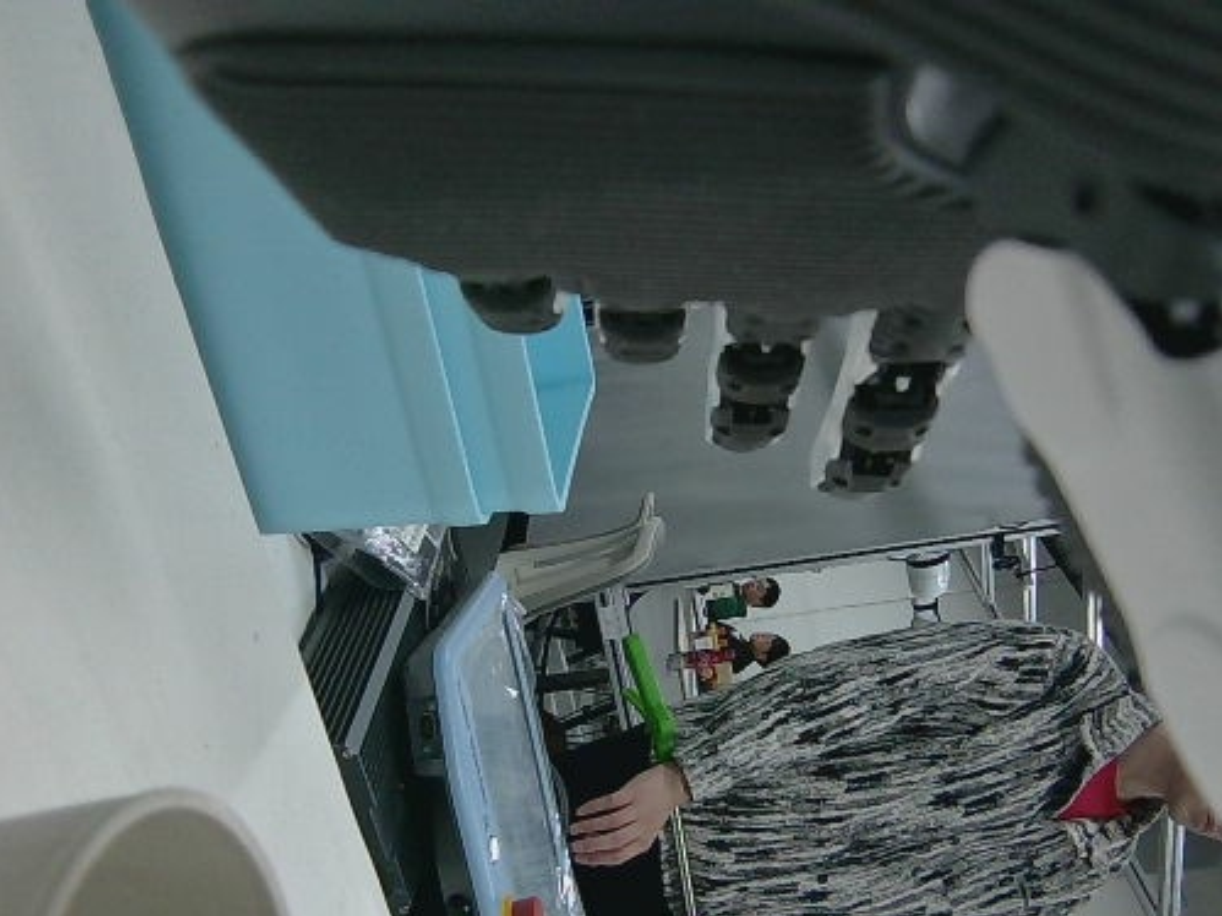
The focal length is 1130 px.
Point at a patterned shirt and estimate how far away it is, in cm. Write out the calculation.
Position in the image: (880, 782)
Edge pixels: (687, 844), (1107, 760)
Size in pixels = √((1107 − 687)² + (844 − 760)²) = 428 px
Real size ≈ 57.5 cm
Distance from the camera = focal length × real size / size in pixels = 1130 × 57.5 / 428 = 151.8 cm
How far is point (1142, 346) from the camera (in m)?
0.076
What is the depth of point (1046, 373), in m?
0.082
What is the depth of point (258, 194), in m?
0.396
